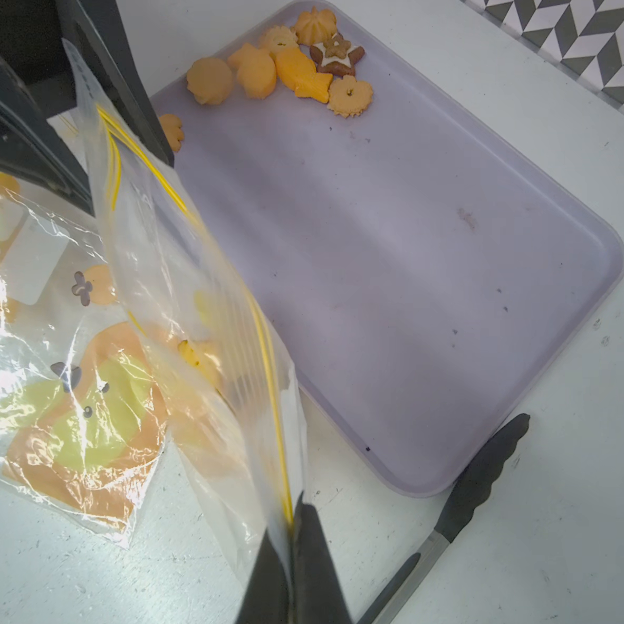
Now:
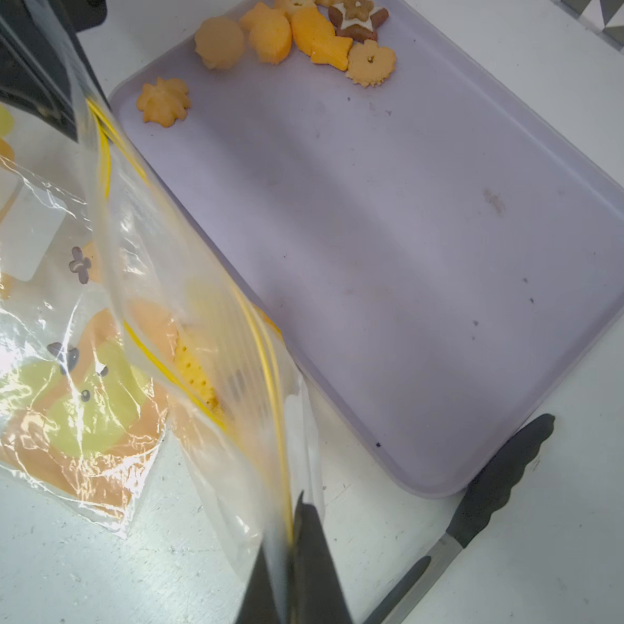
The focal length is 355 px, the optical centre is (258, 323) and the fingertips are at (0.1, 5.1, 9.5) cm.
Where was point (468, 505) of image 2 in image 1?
[453, 502]
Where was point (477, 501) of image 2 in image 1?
[461, 497]
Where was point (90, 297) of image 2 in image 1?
[92, 319]
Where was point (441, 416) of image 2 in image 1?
[426, 419]
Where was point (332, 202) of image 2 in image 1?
[319, 223]
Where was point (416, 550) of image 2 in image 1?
[407, 549]
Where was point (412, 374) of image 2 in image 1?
[398, 380]
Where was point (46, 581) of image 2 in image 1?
[52, 593]
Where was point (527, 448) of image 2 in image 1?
[506, 445]
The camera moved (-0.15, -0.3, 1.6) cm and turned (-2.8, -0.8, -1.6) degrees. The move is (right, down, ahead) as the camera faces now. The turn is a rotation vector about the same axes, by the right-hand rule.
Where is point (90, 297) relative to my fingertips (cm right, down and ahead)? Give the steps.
Match in image 1: (92, 319)
Lens distortion: small
Corrected for the turn = (92, 319) rotated by (2.8, 0.8, 1.6) degrees = (98, 297)
Shift in x = 98 - 90 = 8 px, too small to triangulate
Depth: about 26.2 cm
Right of the camera: about -12.5 cm
Down from the camera: about -1.8 cm
Offset = (right, down, depth) - fingertips = (-12.5, -1.8, 26.2) - (0.1, 5.1, 9.5) = (-12.6, -6.9, 16.7) cm
Between the fingers? no
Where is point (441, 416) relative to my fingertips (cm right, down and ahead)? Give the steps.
Match in image 1: (426, 419)
Lens distortion: small, but non-square pixels can throw off triangulation
Depth: about 24.3 cm
Right of the camera: about 12.5 cm
Down from the camera: about 5.9 cm
Offset = (right, down, depth) - fingertips = (12.5, 5.9, 24.3) - (0.1, 5.1, 9.5) = (12.4, 0.8, 14.8) cm
Between the fingers? no
